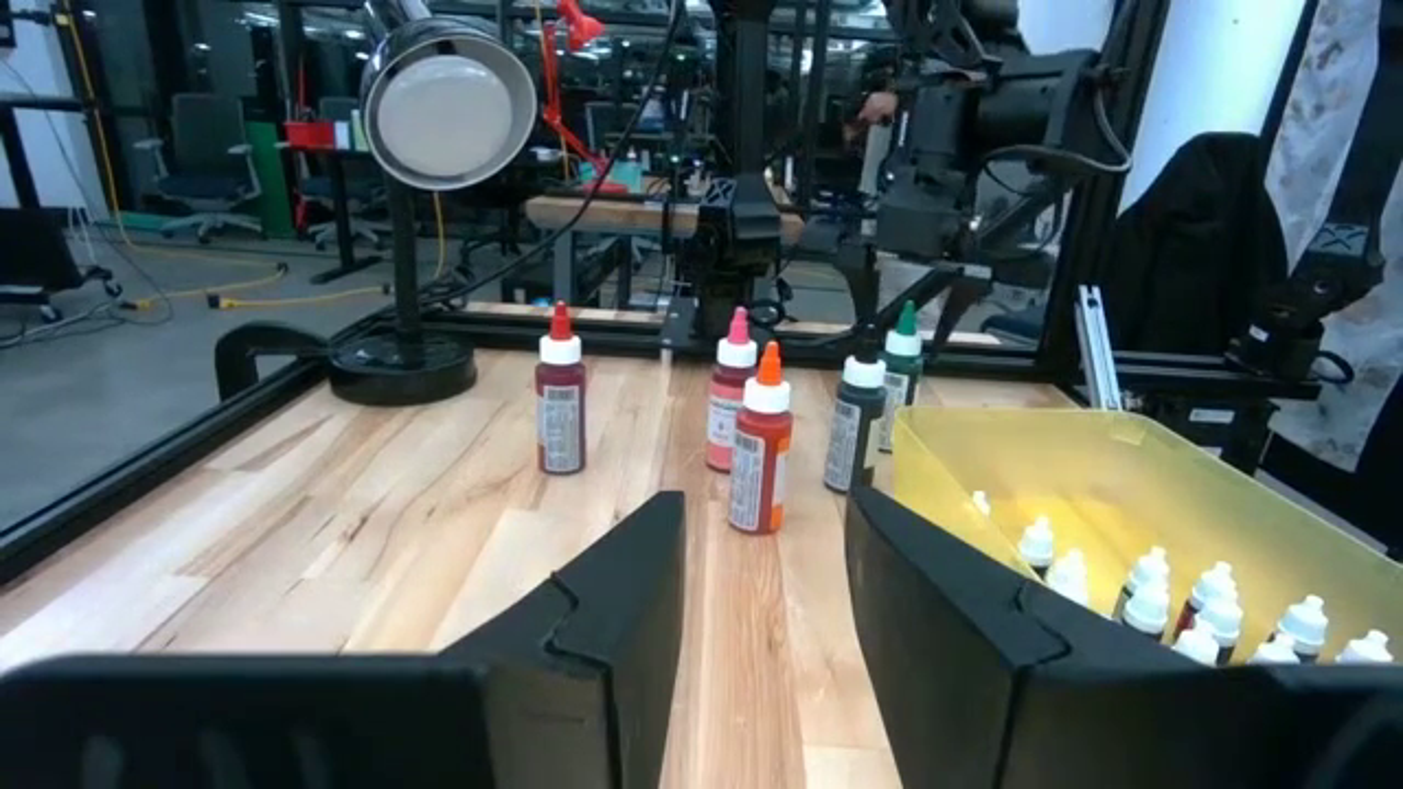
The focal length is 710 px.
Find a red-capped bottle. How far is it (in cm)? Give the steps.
Location: (557, 371)
Edge pixels: (561, 301), (561, 472)
Size in the image = 472 − 301 = 171 px
Actual size ≈ 12.0 cm
Depth = focal length × actual size ÷ size in the image = 710 × 12.0 ÷ 171 = 49.8 cm
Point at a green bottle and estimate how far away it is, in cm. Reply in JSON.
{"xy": [904, 360], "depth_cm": 54.8}
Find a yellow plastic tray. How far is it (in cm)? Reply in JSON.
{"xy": [1132, 492], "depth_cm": 49.9}
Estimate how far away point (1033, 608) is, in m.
0.07
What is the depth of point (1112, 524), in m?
0.48
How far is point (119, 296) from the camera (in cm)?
321.1
